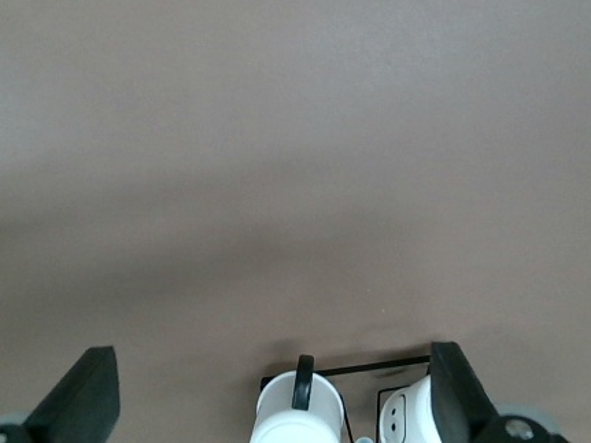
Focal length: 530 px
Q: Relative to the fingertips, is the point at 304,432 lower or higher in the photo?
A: lower
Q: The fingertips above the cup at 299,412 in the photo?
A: yes
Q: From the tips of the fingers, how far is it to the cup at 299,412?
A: 15in
